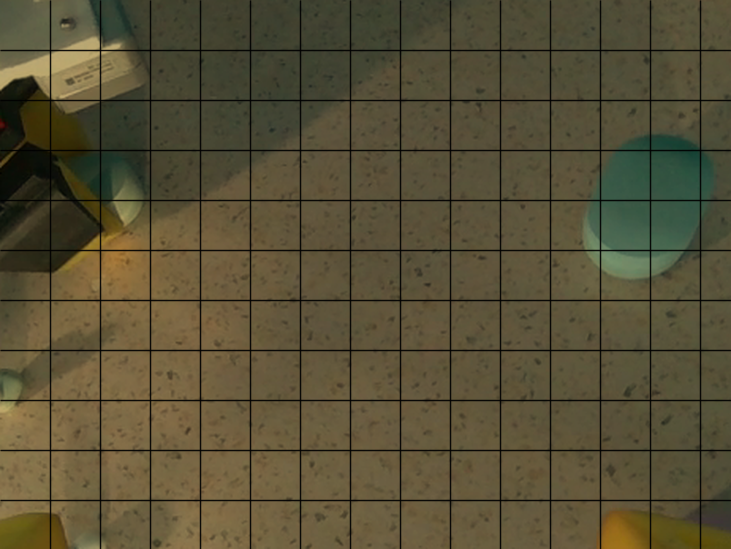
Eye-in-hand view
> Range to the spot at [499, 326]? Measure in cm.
I'd say 26.3 centimeters.
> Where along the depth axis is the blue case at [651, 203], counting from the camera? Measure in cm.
It's about 24.8 centimeters away.
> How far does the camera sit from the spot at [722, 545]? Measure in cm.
7.8 centimeters from the camera.
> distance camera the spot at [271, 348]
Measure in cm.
Its depth is about 27.8 centimeters.
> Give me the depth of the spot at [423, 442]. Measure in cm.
It's 24.5 centimeters away.
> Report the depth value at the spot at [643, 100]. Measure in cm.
30.2 centimeters.
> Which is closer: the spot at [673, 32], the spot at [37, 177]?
The nearer one is the spot at [37, 177].
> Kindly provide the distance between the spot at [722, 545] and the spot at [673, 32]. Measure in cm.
About 30.0 centimeters.
